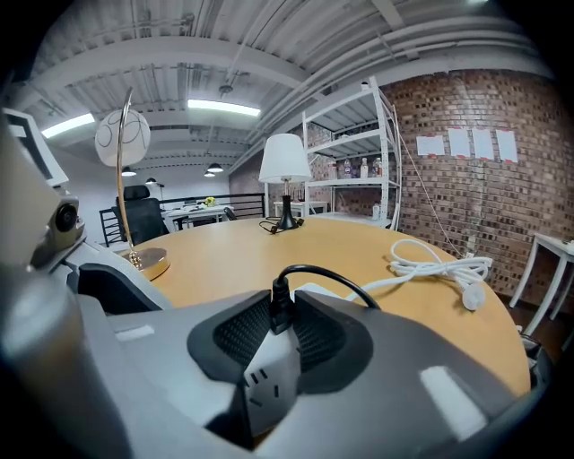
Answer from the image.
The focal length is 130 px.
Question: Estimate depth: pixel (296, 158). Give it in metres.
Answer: 0.427 m

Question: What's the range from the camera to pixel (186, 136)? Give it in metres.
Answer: 2.394 m

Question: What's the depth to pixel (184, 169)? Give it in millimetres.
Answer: 4100 mm

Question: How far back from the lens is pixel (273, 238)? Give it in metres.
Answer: 0.413 m

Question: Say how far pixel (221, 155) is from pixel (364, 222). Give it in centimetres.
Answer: 527.5 cm

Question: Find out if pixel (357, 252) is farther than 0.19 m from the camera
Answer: yes

